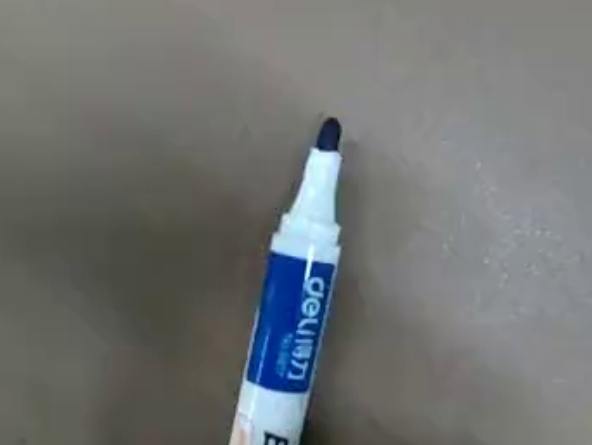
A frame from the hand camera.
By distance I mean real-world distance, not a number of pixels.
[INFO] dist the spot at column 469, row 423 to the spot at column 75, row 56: 0.122 m
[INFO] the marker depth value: 0.139 m
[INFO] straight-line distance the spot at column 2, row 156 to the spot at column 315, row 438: 0.096 m
